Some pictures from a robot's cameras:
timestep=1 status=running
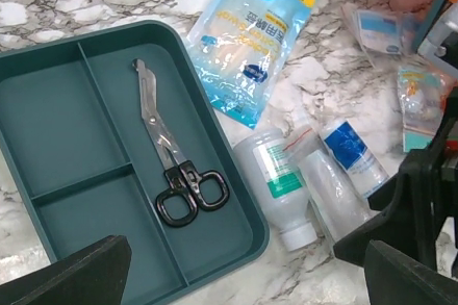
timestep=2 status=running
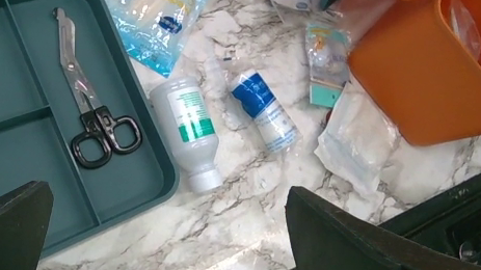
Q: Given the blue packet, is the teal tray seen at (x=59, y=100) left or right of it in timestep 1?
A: left
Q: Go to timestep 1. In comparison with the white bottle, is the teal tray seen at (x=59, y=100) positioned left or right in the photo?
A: left
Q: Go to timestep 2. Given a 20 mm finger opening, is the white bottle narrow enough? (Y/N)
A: N.
